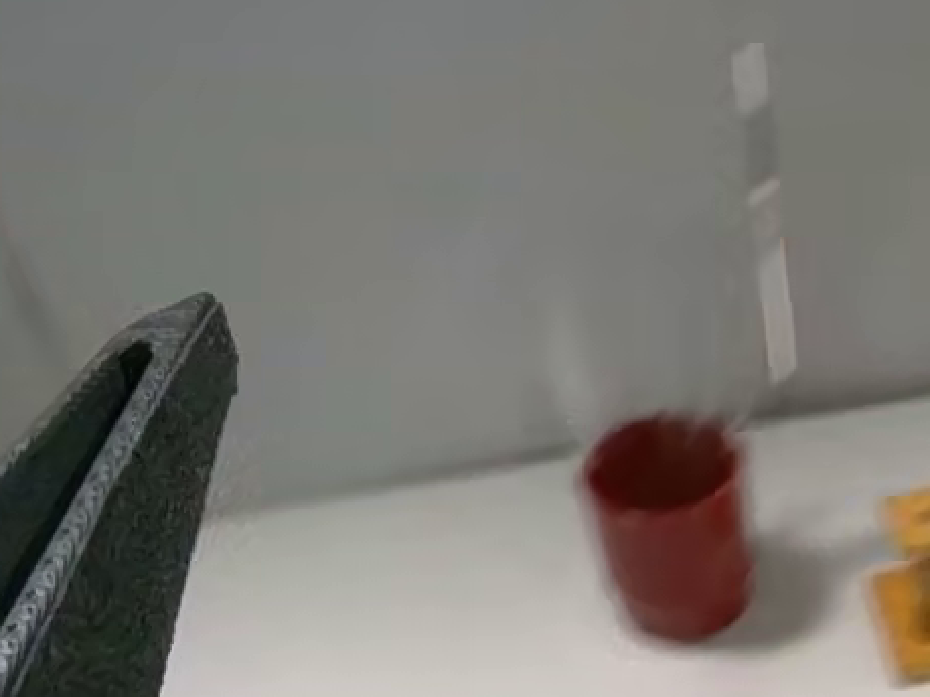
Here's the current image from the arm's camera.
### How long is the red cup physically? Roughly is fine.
I'd guess 113mm.

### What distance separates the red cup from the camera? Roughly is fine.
669mm.

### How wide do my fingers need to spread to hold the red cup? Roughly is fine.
I'd put it at 68mm.

